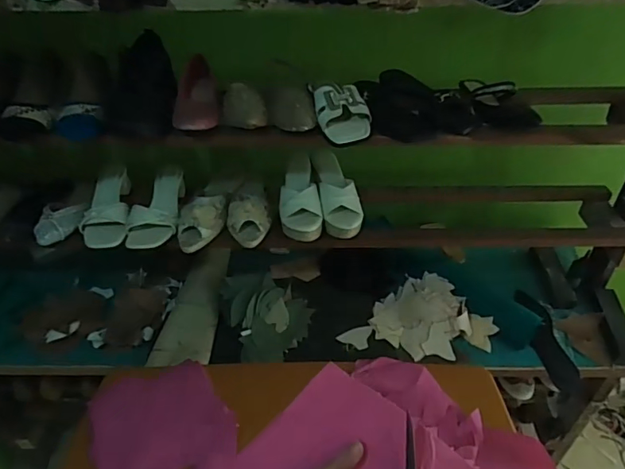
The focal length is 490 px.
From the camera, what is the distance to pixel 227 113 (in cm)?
82.9

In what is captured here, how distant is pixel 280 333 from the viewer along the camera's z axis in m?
1.06

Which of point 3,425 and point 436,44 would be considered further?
point 3,425

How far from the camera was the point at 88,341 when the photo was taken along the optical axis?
1064 millimetres

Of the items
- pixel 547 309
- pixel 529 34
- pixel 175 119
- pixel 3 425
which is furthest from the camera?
pixel 3 425

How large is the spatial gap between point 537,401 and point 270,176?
1015 mm

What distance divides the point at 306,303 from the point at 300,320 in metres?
0.05

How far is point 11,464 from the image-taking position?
4.363ft

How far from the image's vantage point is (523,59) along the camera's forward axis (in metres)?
1.06

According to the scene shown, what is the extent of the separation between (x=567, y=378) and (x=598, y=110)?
761 mm

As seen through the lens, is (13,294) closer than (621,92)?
No

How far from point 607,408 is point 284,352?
1.19 meters

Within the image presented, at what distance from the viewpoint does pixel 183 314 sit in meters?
1.04

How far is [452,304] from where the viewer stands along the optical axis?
42.21 inches

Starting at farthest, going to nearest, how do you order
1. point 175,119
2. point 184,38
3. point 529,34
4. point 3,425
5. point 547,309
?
point 3,425 → point 547,309 → point 529,34 → point 184,38 → point 175,119

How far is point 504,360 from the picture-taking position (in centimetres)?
106.1

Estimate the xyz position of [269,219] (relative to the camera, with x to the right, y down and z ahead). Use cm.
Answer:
(-8.8, -3.0, 98.6)

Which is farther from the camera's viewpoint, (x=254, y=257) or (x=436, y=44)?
(x=254, y=257)

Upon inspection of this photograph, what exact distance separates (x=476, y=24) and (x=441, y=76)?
0.13 meters

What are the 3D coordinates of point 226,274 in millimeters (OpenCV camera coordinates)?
(-202, 94, 1141)

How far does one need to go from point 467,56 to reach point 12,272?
120.3 centimetres

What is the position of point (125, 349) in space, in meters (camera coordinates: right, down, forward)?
(-0.402, 0.247, 1.046)

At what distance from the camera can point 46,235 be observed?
946 mm
